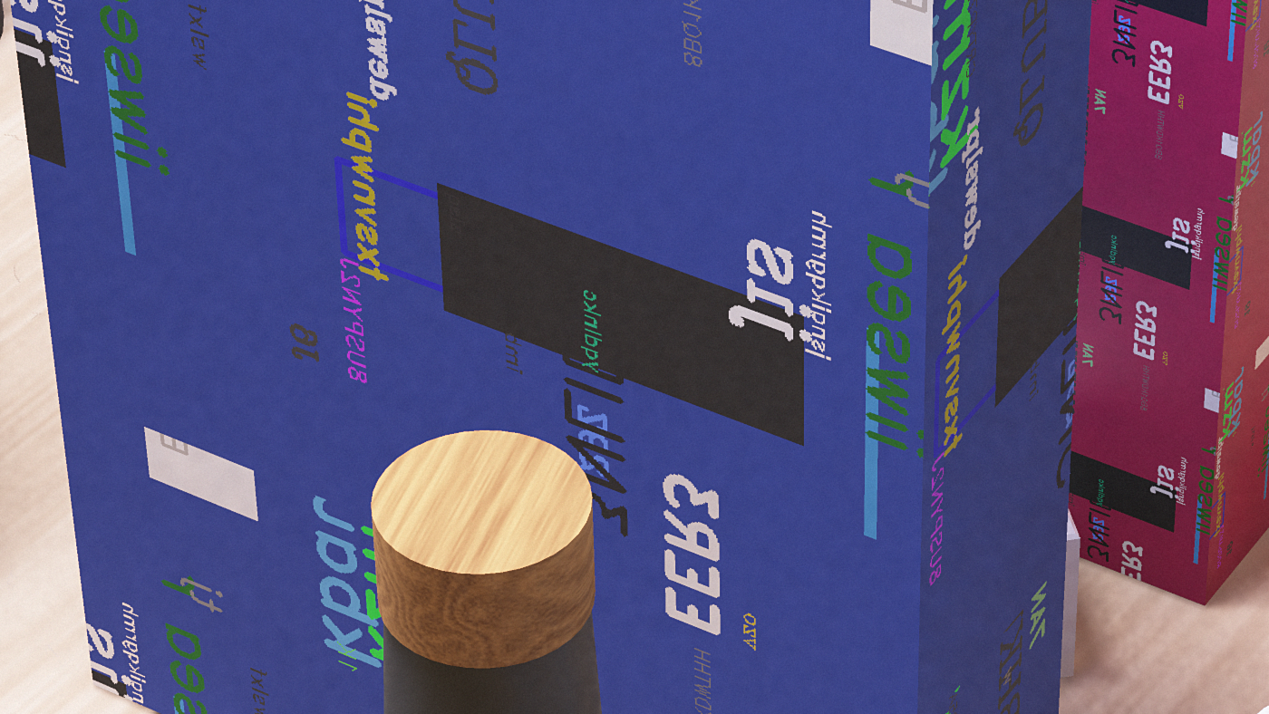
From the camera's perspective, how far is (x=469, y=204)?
2.749 feet

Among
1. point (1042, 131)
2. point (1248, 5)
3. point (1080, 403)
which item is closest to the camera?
point (1042, 131)

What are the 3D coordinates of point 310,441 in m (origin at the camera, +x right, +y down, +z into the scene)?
(-0.059, 0.016, 0.898)

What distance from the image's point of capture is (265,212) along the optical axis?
86.9 cm

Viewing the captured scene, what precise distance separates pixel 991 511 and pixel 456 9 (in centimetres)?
12.9

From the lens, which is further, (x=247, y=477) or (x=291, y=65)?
(x=247, y=477)

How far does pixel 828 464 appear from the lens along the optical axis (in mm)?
825

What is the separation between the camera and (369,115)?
83.9 cm

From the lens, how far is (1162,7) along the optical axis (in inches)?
35.78

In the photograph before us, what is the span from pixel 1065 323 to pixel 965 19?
96 mm

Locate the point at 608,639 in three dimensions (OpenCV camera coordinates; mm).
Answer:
(-5, 51, 883)

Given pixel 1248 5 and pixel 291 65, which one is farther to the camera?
pixel 1248 5

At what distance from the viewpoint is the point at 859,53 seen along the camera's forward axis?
0.77m

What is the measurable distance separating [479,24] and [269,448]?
12.5 cm

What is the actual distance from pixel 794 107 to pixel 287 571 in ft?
0.61

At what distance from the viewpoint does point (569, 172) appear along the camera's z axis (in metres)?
0.82

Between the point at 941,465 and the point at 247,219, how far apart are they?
0.14m

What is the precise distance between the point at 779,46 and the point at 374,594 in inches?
7.04

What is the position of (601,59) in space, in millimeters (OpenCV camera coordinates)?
(-5, -49, 801)

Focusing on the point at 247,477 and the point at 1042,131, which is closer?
the point at 1042,131

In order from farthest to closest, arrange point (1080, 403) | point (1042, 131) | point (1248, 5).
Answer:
point (1080, 403) → point (1248, 5) → point (1042, 131)

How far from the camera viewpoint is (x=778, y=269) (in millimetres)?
806

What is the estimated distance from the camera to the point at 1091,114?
3.062ft
